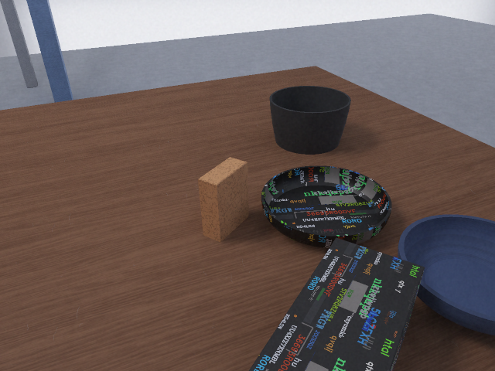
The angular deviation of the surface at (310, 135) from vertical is 9°.
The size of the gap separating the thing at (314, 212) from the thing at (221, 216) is 1.4 cm.
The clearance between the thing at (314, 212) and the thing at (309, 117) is 7.3 cm.
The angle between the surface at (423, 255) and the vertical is 55°.
